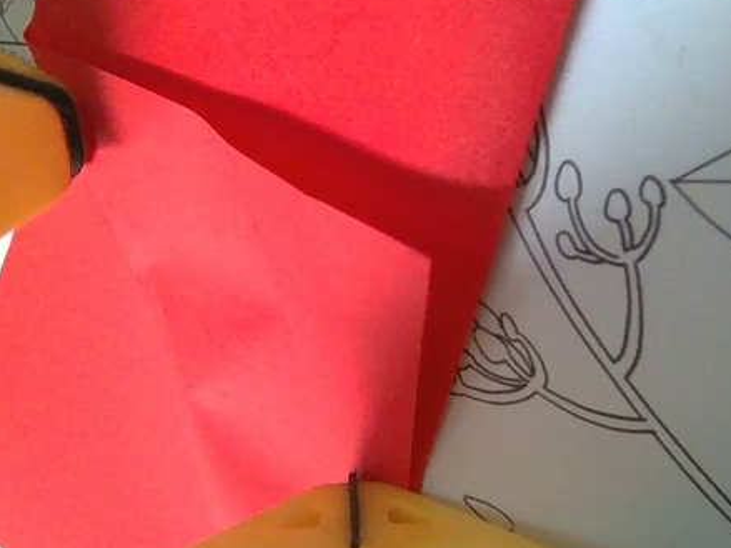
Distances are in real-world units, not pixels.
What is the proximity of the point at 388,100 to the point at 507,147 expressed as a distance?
0.049 ft

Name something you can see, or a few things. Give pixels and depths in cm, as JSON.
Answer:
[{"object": "sheet", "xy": [310, 2], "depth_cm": 7.6}]

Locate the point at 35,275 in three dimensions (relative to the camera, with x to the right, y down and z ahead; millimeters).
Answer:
(-67, 0, 129)

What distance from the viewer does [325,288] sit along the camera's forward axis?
0.083 meters

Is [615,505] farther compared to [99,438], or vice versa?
[99,438]

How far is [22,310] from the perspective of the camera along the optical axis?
0.444ft

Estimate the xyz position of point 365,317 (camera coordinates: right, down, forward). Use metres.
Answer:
(0.000, 0.005, 0.081)

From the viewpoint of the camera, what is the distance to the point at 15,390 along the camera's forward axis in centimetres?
14.6

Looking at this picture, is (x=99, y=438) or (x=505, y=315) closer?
(x=505, y=315)

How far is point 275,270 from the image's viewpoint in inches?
3.48

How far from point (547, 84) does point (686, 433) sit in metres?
0.037

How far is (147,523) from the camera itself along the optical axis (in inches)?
5.06

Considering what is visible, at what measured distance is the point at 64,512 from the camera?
0.148 metres

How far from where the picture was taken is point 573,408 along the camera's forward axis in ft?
0.231

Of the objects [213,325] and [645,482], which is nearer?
[645,482]

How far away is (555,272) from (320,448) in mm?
44

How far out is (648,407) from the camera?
6.5cm
